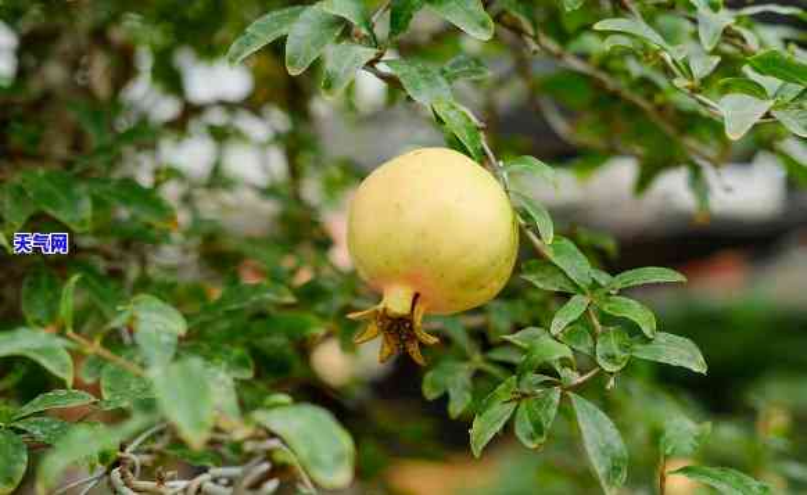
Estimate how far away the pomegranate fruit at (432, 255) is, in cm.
98.2
